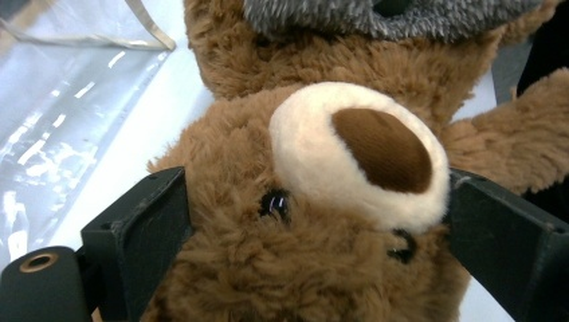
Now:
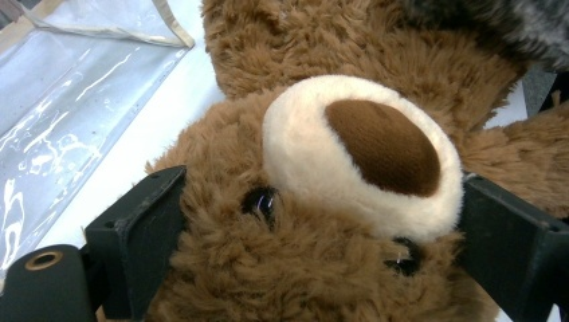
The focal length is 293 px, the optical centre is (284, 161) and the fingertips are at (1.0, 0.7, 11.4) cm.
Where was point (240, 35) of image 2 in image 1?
[229, 34]
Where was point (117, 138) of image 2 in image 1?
[109, 144]
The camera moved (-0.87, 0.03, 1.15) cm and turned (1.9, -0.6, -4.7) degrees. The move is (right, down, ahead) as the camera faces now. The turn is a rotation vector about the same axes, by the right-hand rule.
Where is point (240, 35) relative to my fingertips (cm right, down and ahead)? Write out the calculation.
Match in image 1: (229, 34)
Lens distortion: too large to triangulate
Depth ~ 15.4 cm
Right of the camera = (x - centre x) * depth / focal length = (240 - 284) * 15.4 / 293 = -2.3 cm
Down from the camera = (y - centre y) * depth / focal length = (35 - 161) * 15.4 / 293 = -6.6 cm
From the fingertips = (right, down, depth) - fingertips = (-2.3, -6.6, 15.4) - (1.0, 0.7, 11.4) = (-3.3, -7.3, 4.0) cm
Between the fingers? no
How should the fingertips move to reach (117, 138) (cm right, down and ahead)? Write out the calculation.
Match in image 1: (109, 144)
Lens distortion: small
Without the rotation = (109, 144) rotated by (-1.9, 0.6, 4.7) degrees = (115, 140)
Parallax in x = 115 - 117 = -2 px, too small to triangulate
Depth ~ 23.7 cm
Right of the camera ~ -13.7 cm
Down from the camera ~ -1.8 cm
From the fingertips = (right, down, depth) - fingertips = (-13.7, -1.8, 23.7) - (1.0, 0.7, 11.4) = (-14.7, -2.5, 12.3) cm
Between the fingers? no
